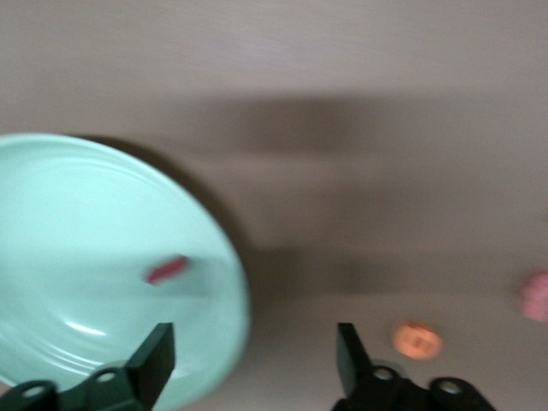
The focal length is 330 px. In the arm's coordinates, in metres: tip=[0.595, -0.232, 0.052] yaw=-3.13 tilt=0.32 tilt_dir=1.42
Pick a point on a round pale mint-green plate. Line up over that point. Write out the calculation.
Round pale mint-green plate: at (92, 217)
Spot straight below the gripper: (264, 271)
Offset right in the picture ≈ -0.103 m
Offset up in the picture ≈ 0.040 m
Picture right, in the arm's axes = (cos(yaw), sin(yaw)) = (cos(-3.13), sin(-3.13)) = (-1.000, -0.012)
Picture up, in the arm's axes = (-sin(yaw), cos(yaw)) = (0.012, -1.000)
Move = offset right · picture right + offset up · picture up = -0.103 · (-1.000, -0.012) + 0.040 · (0.012, -1.000) = (0.103, -0.039) m
Goal = tip + move = (0.595, -0.232) + (0.103, -0.039) = (0.698, -0.271) m
Distance to move = √(0.103² + (-0.039)²) = 0.110 m
Already lined up (within 0.02 m)? 0.110 ≥ 0.02, so no
